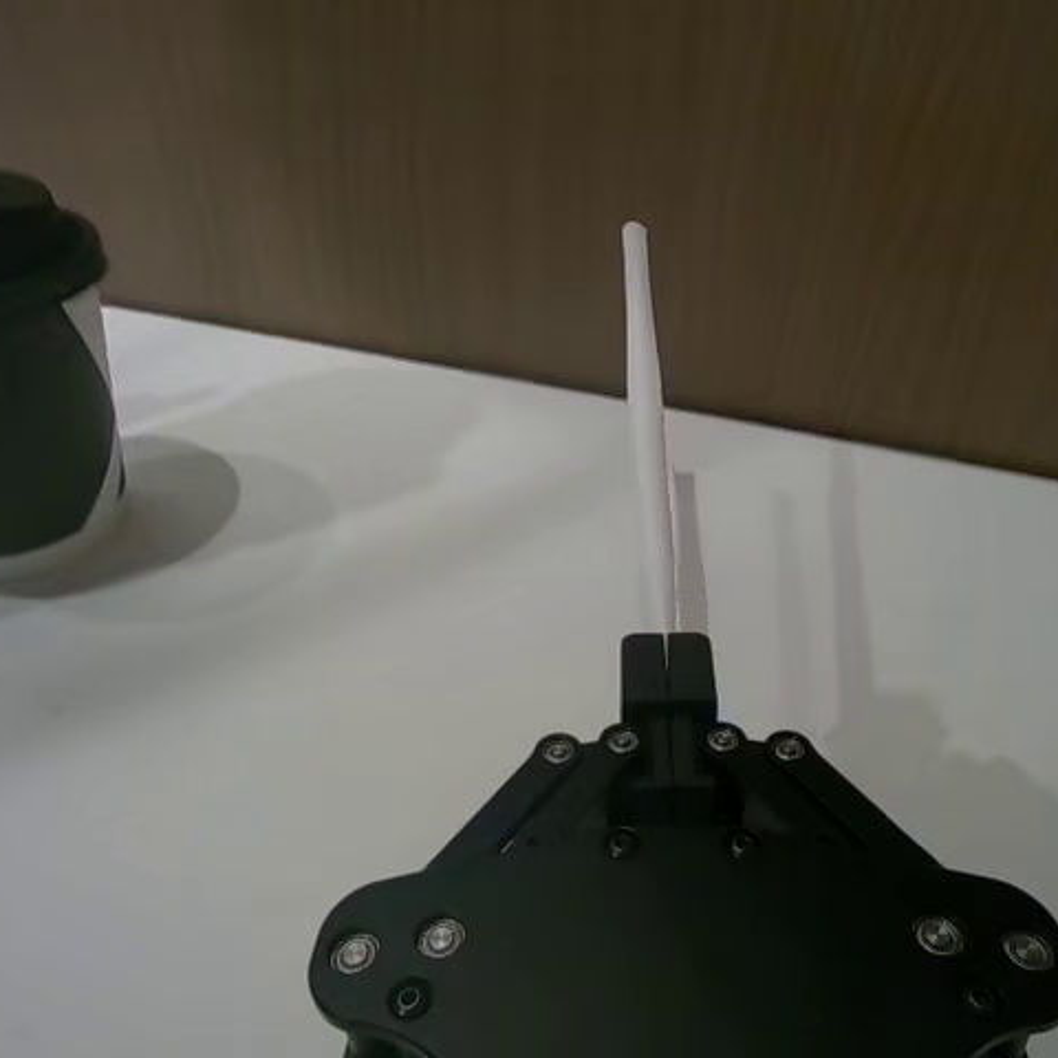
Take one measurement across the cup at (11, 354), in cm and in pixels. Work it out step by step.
Real size ≈ 11.8 cm
Edge pixels: (11, 175), (11, 578)
Apparent size = 578 − 175 = 403 px
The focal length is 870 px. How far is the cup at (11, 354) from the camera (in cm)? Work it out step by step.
Depth = focal length × real size / apparent size = 870 × 11.8 / 403 = 25.5 cm
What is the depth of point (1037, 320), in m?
0.329
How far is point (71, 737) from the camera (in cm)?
22.5
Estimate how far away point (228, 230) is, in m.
0.389
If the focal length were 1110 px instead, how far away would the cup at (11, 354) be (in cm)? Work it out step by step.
Depth = focal length × real size / apparent size = 1110 × 11.8 / 403 = 32.5 cm
